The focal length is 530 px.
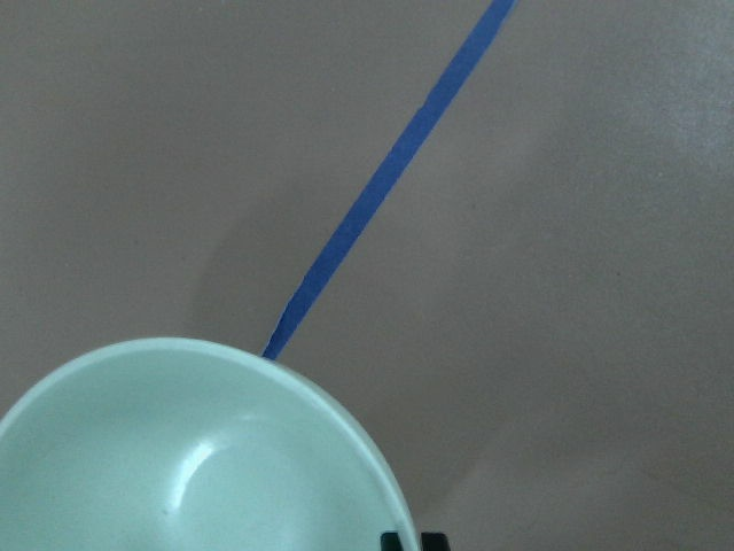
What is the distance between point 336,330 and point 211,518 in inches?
3.37

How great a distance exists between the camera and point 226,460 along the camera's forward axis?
0.198m

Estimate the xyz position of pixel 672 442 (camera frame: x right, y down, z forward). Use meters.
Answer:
(0.114, 0.063, 0.196)

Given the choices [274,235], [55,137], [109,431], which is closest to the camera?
[109,431]

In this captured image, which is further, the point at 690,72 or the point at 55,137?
the point at 55,137

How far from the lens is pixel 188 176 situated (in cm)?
24.4

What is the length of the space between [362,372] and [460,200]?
8.2 centimetres

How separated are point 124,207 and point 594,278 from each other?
21.0cm

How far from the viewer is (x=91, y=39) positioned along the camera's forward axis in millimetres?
261

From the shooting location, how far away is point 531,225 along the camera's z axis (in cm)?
21.3

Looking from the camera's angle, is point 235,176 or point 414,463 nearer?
point 414,463

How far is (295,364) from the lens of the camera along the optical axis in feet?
0.741

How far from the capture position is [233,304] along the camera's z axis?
0.234 metres

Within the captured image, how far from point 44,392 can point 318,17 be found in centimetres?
18.8

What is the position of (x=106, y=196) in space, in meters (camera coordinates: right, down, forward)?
(-0.124, -0.037, 0.252)

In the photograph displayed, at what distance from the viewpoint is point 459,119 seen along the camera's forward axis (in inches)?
8.75

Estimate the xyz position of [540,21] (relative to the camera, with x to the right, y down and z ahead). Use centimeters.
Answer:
(7.2, -10.5, 21.9)

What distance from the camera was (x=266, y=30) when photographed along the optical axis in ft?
0.797

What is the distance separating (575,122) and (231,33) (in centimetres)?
15.9

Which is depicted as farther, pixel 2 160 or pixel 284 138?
pixel 2 160

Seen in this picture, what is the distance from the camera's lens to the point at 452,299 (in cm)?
21.6

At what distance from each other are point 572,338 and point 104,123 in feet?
0.768

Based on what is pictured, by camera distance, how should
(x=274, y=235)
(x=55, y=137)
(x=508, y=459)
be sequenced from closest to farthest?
1. (x=508, y=459)
2. (x=274, y=235)
3. (x=55, y=137)
